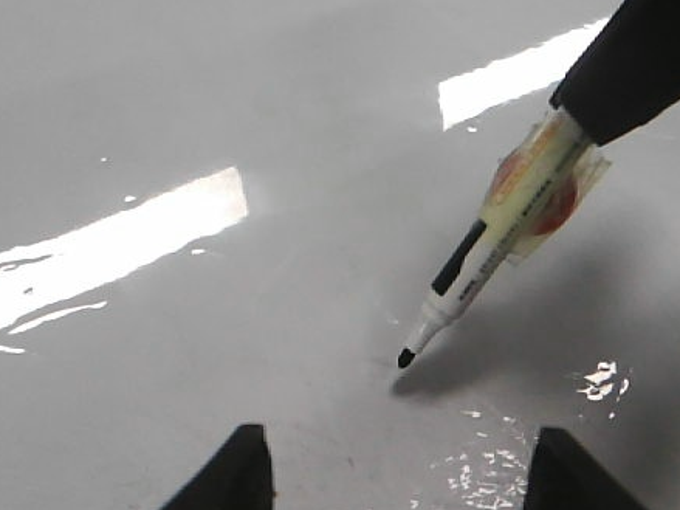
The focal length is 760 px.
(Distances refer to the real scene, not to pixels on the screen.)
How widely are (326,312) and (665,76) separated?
13.2 cm

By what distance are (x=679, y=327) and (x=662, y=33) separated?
161 millimetres

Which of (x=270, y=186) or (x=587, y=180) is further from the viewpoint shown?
(x=270, y=186)

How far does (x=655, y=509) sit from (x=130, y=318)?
0.20 m

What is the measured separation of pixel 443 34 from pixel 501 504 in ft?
0.71

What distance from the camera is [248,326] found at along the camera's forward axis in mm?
253

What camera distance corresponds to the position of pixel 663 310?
0.32 m

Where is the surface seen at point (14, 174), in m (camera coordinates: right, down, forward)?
(-0.102, -0.025, 0.251)

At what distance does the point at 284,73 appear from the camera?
0.31 meters

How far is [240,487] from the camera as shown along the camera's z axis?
0.10 metres

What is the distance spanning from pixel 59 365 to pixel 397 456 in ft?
0.35

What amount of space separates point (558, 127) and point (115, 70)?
0.16 m

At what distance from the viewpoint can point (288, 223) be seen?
27.7cm

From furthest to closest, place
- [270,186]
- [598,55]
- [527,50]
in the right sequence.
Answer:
[527,50] → [270,186] → [598,55]

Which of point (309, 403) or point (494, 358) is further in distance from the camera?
point (494, 358)

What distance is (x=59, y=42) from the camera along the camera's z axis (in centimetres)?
28.1

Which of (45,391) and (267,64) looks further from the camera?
(267,64)

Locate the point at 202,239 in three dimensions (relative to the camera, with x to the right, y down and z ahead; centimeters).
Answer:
(-4.6, -0.5, 26.2)

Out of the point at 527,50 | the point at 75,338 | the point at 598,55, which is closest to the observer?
the point at 598,55

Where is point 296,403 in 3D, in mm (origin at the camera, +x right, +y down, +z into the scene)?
(-14, 48, 247)

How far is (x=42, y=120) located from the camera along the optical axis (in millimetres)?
263

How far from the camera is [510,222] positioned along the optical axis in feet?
0.77

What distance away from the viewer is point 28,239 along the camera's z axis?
0.24 m
